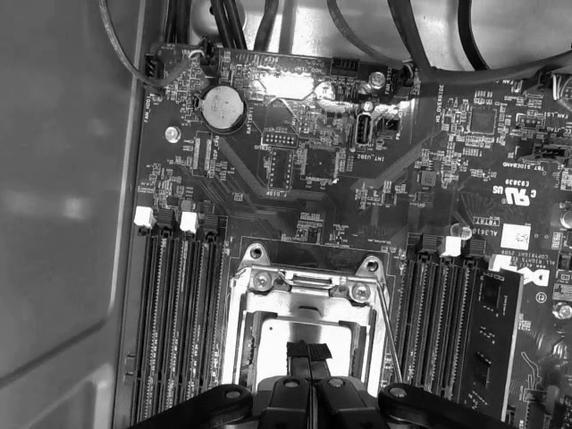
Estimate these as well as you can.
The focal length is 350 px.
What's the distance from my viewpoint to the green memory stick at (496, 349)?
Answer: ~14.4cm
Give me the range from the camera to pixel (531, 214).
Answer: ~16.6cm
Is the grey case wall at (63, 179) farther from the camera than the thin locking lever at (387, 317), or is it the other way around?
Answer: the thin locking lever
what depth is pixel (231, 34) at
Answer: ~18.0cm
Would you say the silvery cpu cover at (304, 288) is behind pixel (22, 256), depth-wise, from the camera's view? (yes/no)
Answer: yes
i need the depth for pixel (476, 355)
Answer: ~15.6cm
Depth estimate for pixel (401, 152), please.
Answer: ~16.8cm
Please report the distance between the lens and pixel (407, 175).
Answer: ~16.8cm
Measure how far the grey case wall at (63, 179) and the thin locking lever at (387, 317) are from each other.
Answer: ~14.1cm
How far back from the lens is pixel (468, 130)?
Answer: ~16.7cm
